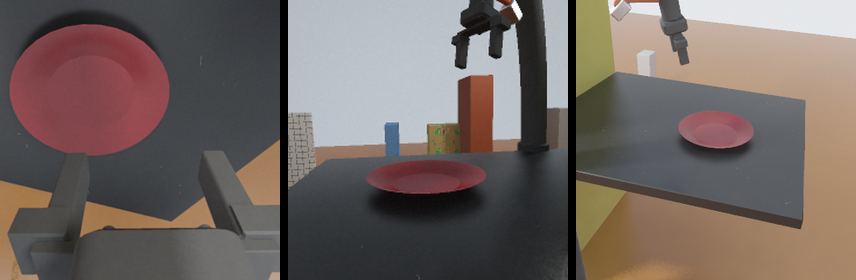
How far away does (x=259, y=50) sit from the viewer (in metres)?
0.374

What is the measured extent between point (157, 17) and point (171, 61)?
6.2 cm

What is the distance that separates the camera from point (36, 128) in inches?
15.15

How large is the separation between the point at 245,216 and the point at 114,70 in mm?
282

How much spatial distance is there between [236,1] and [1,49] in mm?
285

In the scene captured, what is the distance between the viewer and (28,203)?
159.2 cm

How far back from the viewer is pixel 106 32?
0.302m

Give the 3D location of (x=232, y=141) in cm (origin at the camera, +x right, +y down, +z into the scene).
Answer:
(16.7, 0.3, 49.8)

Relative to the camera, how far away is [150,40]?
339mm

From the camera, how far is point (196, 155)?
0.512m

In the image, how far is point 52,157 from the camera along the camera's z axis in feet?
1.499

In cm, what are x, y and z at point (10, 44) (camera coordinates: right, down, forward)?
(-15.5, -11.4, 31.4)

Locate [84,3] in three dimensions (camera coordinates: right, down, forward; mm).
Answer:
(-62, -151, 296)

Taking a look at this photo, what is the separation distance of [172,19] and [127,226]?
1.812 meters

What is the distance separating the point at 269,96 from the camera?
0.435 metres

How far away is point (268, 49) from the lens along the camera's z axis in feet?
1.232

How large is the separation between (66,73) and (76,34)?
6.2cm
